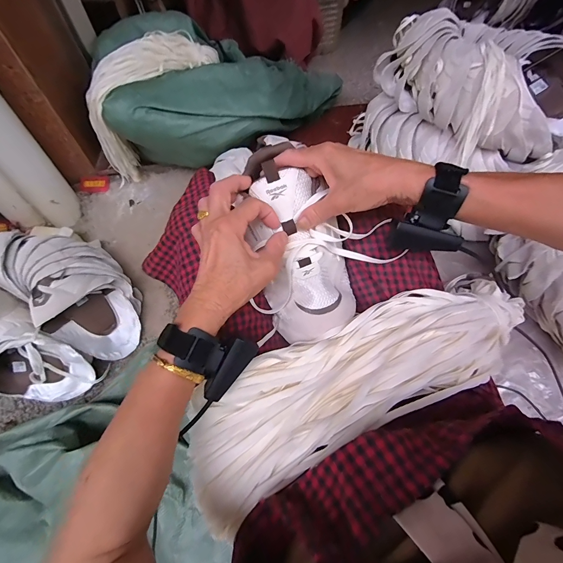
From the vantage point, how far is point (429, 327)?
0.326 m

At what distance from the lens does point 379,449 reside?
0.238m

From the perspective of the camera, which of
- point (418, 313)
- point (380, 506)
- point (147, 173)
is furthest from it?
point (147, 173)

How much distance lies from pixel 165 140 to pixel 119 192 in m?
0.296

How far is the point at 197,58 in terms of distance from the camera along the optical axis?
87.8cm

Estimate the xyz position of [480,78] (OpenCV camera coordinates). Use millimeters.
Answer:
(394, -401, 613)

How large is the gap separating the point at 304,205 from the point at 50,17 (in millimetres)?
956

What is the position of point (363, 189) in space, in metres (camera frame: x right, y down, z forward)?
(0.081, -0.091, 0.306)

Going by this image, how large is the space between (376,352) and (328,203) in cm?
16.4

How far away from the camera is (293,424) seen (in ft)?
1.029

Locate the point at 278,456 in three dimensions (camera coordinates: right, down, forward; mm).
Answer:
(-3, 169, 298)

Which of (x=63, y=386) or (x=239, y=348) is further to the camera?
(x=63, y=386)

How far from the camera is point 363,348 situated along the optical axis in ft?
1.129

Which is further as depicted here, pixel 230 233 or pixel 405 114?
pixel 405 114

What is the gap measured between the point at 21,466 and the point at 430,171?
31.03 inches

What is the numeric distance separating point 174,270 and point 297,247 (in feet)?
0.587

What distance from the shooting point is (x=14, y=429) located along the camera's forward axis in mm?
654

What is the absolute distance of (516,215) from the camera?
0.879ft

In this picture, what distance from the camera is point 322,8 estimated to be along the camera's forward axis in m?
1.129

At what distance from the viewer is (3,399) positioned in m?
0.749

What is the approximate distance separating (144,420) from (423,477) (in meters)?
0.213

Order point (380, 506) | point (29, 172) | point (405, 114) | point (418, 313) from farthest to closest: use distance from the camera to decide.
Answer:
point (29, 172)
point (405, 114)
point (418, 313)
point (380, 506)

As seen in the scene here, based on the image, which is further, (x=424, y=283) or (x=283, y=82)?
(x=283, y=82)
